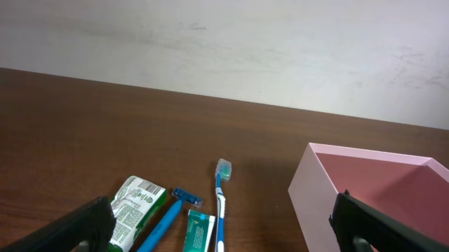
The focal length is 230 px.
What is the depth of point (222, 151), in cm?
41.9
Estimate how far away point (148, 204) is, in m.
0.257
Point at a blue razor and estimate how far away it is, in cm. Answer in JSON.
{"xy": [186, 197], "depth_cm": 29.9}
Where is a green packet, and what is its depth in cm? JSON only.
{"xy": [141, 196], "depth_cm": 26.2}
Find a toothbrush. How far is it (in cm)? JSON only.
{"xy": [223, 169], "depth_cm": 35.6}
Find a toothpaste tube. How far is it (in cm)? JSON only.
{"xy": [201, 221], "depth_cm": 27.1}
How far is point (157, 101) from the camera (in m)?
0.553
